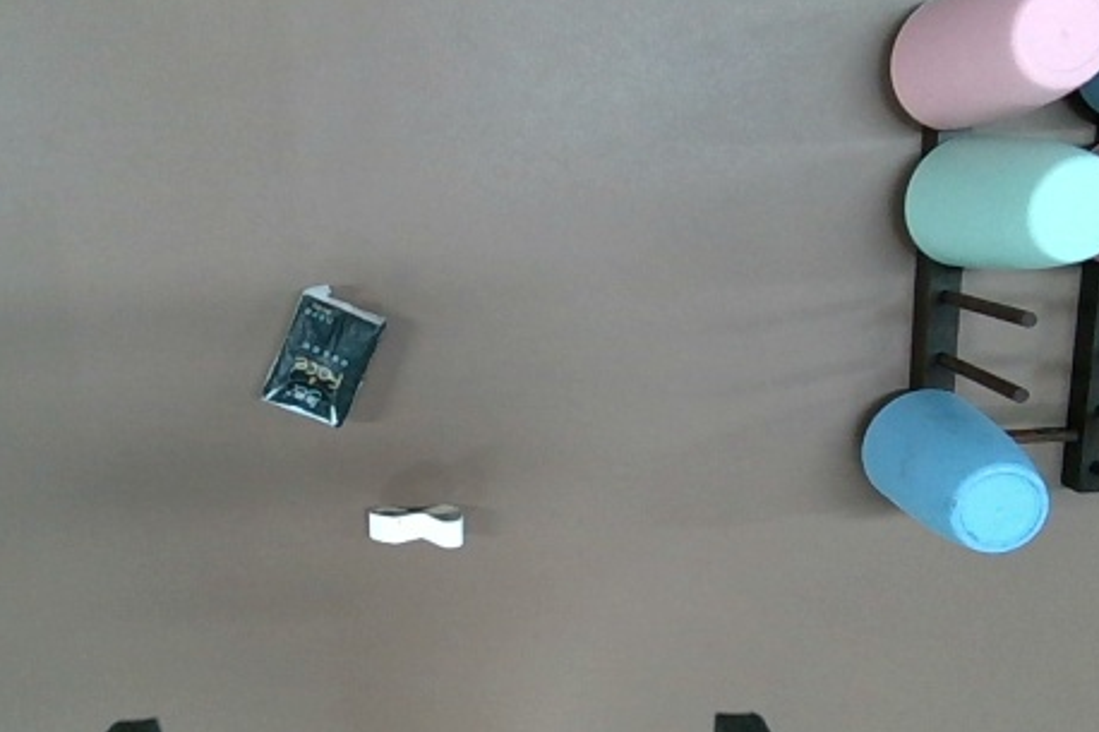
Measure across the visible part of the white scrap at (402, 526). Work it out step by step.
True size ≈ 6.5 cm
Endpoints: (368, 526), (464, 526)
Apparent size = 464 - 368 = 96 px
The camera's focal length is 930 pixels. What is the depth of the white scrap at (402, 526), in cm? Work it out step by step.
Distance = focal length · true size / apparent size = 930 · 6.5 / 96 = 63.0 cm
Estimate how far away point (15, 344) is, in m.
0.61
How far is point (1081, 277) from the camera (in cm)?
61.6
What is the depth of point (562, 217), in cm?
60.4
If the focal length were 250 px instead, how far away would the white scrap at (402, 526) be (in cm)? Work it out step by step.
Distance = focal length · true size / apparent size = 250 · 6.5 / 96 = 16.9 cm
